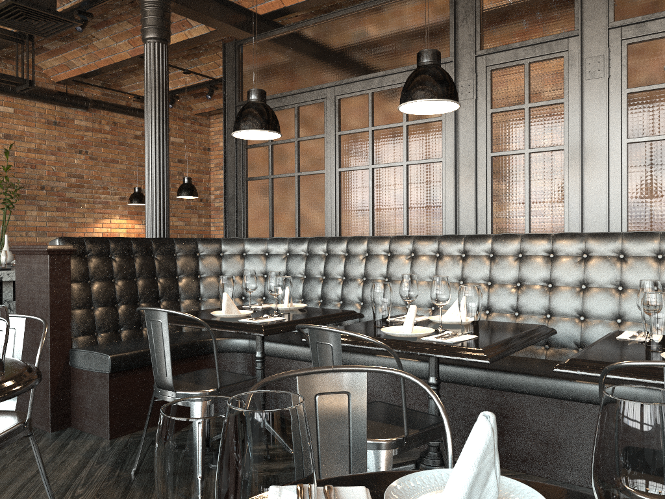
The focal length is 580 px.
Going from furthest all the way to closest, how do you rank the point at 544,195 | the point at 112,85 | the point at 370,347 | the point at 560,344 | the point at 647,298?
the point at 112,85
the point at 544,195
the point at 560,344
the point at 370,347
the point at 647,298

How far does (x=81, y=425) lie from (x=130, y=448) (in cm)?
52

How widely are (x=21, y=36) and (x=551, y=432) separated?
6439 millimetres

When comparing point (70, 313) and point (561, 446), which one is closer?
point (561, 446)

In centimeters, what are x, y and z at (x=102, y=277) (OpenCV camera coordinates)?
(-156, 19, 391)

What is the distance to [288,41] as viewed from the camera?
5.09 metres

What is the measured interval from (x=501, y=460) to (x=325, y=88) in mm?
3198

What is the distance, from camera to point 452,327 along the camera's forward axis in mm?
2690

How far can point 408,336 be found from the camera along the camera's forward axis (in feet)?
7.81

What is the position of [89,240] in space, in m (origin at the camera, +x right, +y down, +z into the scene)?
(-1.65, -0.06, 3.90)

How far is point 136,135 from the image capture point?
366 inches

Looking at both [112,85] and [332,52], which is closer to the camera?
[332,52]

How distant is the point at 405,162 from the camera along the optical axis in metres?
4.38

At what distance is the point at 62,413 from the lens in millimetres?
3595

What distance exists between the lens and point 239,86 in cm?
543

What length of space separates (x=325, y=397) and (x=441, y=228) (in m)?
3.03

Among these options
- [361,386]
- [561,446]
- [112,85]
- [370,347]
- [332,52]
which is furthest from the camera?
[112,85]

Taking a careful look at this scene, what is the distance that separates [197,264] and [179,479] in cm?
399

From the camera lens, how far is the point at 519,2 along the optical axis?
153 inches

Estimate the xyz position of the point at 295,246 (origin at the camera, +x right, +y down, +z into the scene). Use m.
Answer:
(-0.29, -0.02, 4.45)

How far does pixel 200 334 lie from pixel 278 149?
75.1 inches

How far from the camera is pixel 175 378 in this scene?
9.76ft

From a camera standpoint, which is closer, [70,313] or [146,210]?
[70,313]
